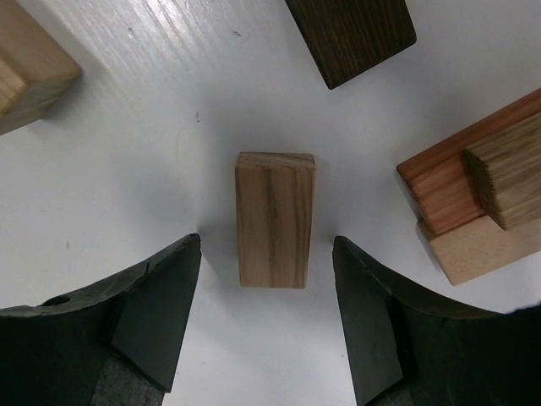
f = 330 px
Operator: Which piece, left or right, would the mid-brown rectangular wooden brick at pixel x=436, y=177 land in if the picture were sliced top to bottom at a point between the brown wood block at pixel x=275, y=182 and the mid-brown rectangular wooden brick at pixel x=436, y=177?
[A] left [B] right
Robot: B
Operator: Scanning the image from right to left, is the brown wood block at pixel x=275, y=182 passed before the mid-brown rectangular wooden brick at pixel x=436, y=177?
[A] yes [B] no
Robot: B
